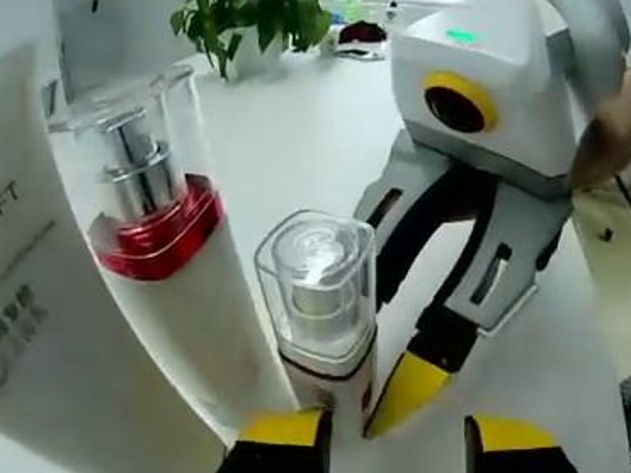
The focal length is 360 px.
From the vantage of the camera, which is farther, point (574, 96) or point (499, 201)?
point (499, 201)

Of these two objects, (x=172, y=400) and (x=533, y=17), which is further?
(x=172, y=400)

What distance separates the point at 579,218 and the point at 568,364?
1.888m

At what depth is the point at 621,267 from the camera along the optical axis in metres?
1.246

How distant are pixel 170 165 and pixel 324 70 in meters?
0.823

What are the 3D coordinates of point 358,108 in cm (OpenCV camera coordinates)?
(6.2, -21.0, 56.1)

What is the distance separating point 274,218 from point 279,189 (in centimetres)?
5.2

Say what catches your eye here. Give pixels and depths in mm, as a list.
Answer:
- red collar [172,256]: 94 mm
- potted plant [252,4]: 648 mm

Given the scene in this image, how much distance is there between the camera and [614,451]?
12.0 centimetres

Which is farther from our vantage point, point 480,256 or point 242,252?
point 242,252

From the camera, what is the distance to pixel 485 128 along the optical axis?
10.5 centimetres

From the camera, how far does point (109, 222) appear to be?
0.087 metres

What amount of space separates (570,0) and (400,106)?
7.9cm

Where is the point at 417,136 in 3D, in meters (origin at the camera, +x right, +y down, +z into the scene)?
(0.044, -0.045, 0.153)

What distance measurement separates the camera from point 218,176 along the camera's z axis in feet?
1.321

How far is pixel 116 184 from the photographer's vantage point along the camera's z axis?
0.084 metres

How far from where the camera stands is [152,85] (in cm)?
8.3

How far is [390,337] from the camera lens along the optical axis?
8.35 inches
